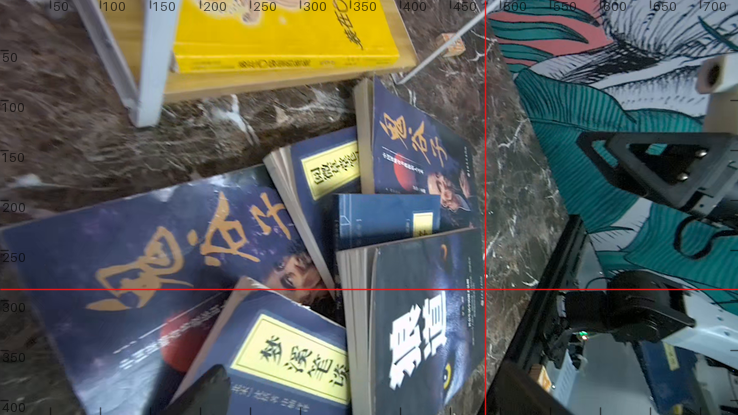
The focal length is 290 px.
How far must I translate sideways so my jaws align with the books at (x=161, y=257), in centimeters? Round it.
11 left
